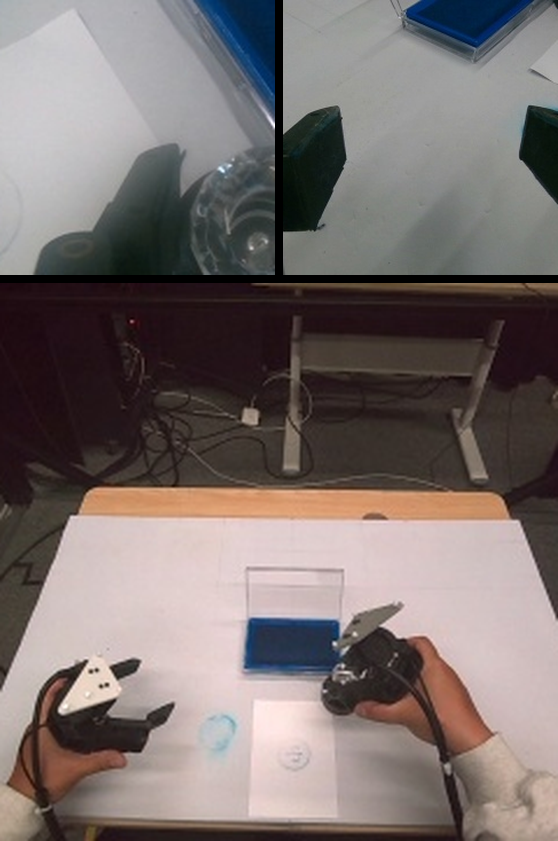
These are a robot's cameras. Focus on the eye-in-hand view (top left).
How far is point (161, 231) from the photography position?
0.263 feet

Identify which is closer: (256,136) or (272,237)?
(272,237)

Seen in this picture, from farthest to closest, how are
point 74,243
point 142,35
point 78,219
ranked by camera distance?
1. point 142,35
2. point 78,219
3. point 74,243

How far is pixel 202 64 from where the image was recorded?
169mm

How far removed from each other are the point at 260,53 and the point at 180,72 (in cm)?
3.3

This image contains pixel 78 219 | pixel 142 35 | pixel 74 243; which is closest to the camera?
pixel 74 243

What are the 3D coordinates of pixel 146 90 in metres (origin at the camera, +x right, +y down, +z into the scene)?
(0.004, -0.018, 0.169)

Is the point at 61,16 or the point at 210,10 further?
the point at 61,16

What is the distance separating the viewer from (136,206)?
0.080 metres

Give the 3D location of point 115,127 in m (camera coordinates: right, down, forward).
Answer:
(-0.008, -0.004, 0.165)

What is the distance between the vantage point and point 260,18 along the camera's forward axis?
6.15 inches

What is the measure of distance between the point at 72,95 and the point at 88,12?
3.8 centimetres

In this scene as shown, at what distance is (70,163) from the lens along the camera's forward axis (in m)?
0.162

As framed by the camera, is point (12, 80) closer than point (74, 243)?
No

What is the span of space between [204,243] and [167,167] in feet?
0.065

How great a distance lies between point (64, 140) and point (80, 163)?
0.44 inches

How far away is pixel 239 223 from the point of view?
0.086 metres

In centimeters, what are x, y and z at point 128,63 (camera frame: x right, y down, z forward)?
(-0.3, -2.9, 17.4)

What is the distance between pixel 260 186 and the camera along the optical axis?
0.276 ft

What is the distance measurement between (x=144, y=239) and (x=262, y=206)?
27 mm

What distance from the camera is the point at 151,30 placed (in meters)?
0.177

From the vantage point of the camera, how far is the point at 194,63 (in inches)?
6.68
